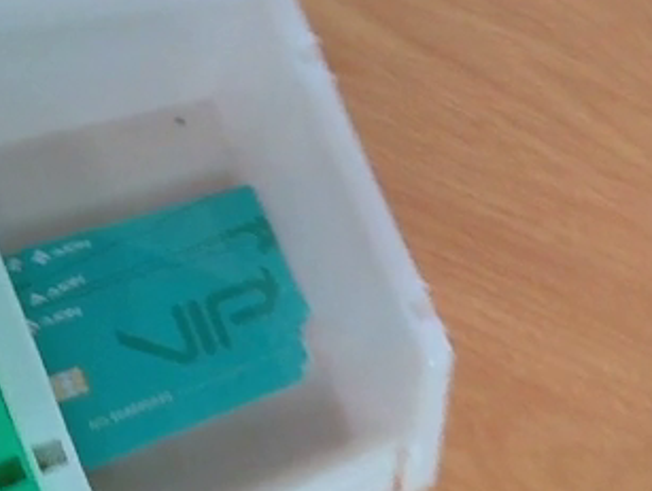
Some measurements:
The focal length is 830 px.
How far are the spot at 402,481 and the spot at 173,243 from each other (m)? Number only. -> 0.115
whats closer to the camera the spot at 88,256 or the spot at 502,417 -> spot at 88,256
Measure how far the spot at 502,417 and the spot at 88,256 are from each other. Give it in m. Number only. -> 0.174
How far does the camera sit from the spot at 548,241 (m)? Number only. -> 0.376
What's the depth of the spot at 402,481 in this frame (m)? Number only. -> 0.278
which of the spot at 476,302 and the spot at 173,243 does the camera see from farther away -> spot at 476,302
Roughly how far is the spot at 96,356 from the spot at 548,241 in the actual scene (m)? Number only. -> 0.206
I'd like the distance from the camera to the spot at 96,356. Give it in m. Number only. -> 0.279
